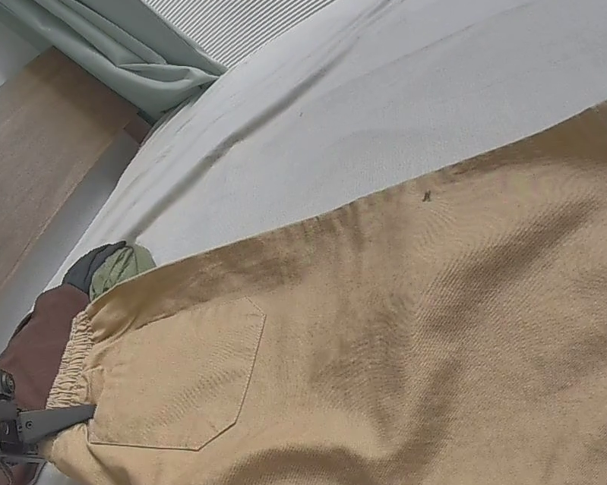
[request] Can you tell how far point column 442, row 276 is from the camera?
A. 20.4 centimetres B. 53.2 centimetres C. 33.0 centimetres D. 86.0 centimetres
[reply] A.
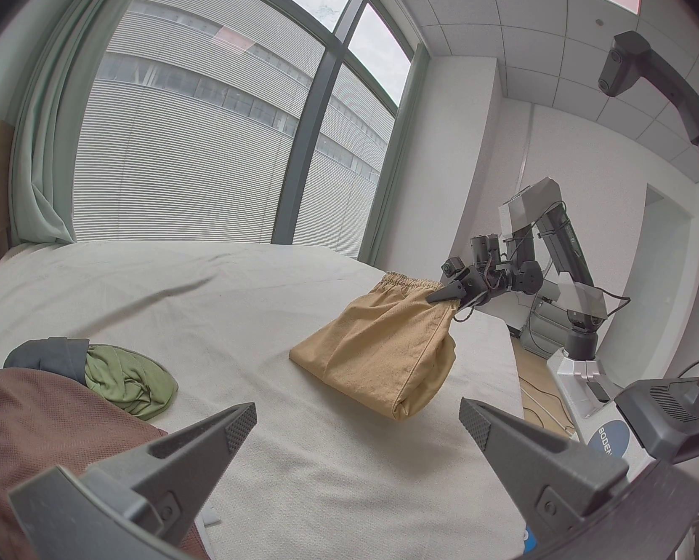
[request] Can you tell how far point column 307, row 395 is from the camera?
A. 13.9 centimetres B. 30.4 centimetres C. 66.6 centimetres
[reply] B.
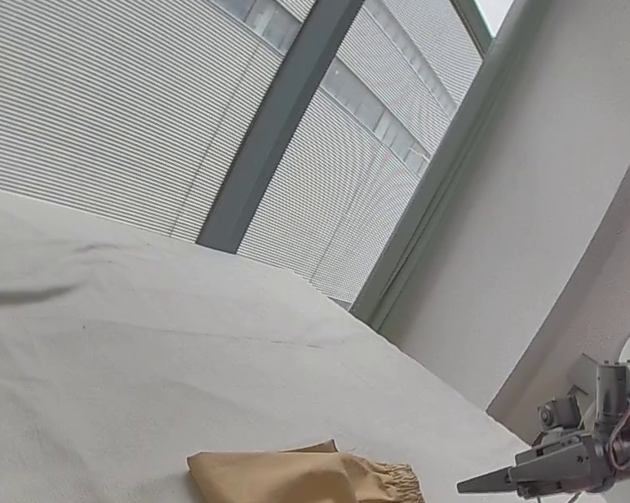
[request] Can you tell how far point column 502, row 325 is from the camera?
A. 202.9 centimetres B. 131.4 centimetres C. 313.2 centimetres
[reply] A.
